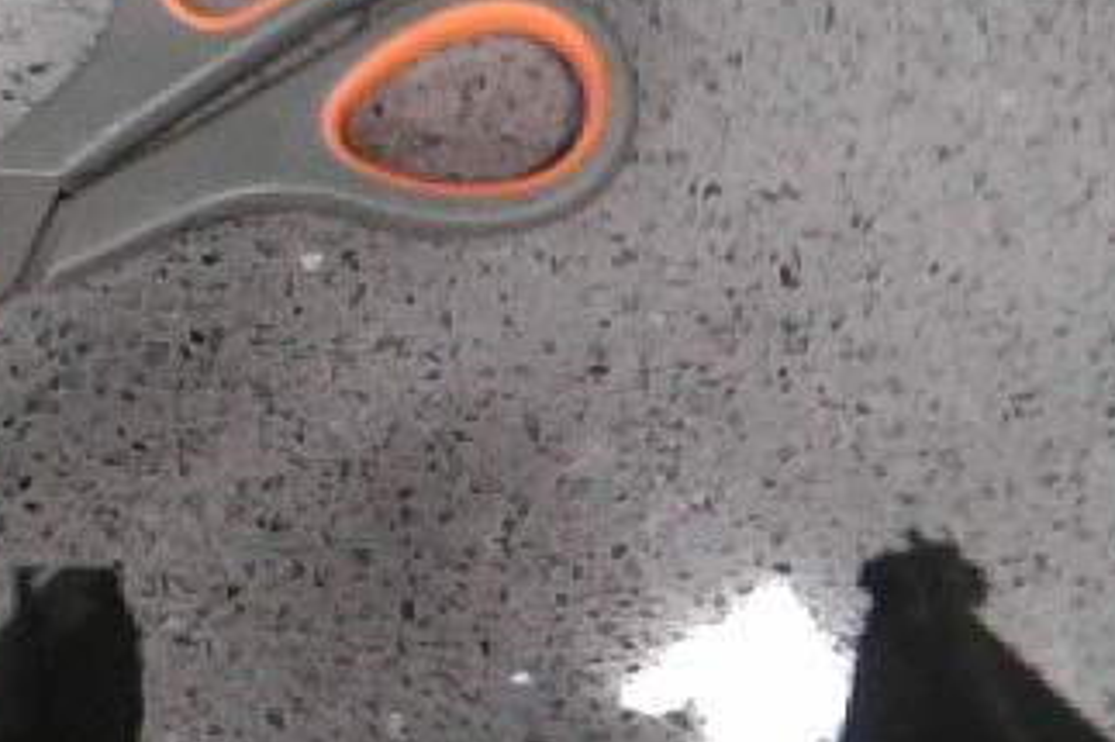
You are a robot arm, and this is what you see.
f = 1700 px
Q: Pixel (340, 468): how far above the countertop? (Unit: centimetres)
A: 0.0 centimetres
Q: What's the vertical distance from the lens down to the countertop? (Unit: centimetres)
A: 25.9 centimetres
